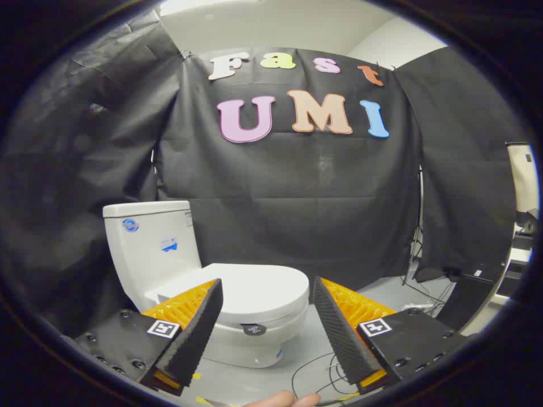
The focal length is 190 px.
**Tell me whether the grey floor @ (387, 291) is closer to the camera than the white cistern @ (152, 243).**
Nope.

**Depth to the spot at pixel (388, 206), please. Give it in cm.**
89.1

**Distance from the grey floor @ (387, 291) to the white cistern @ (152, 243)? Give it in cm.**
124.9

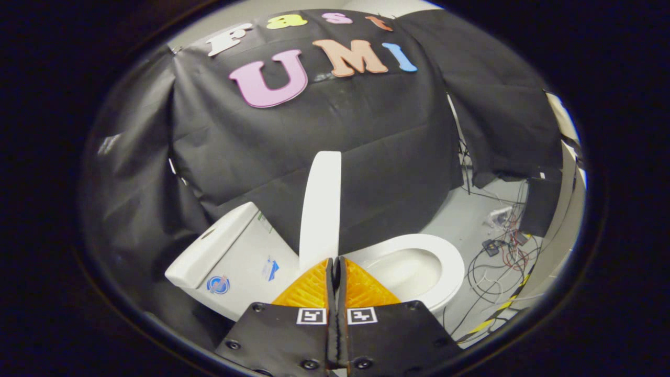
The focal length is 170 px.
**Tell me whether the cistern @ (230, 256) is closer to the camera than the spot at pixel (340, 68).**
Yep.

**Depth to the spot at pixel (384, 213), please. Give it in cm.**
82.8

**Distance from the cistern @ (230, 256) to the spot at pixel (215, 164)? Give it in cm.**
46.6

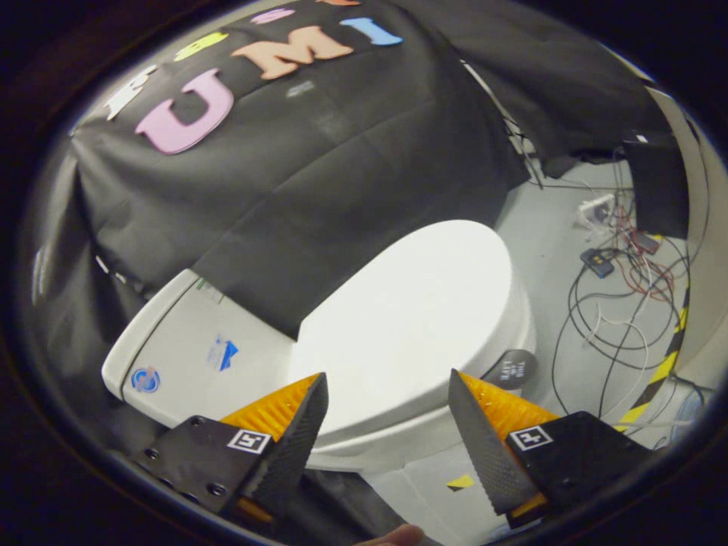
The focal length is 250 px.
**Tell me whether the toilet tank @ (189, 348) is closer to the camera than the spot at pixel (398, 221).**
Yep.

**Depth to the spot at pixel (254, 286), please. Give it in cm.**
67.5

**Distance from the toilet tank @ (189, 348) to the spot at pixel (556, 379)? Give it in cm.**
71.3

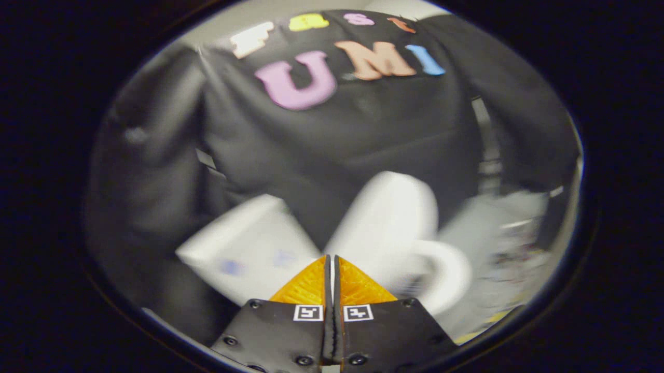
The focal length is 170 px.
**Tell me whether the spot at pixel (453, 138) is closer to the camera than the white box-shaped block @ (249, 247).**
Nope.

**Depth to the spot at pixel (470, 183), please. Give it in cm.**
81.3

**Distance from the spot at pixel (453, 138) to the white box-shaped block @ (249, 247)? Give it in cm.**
100.9

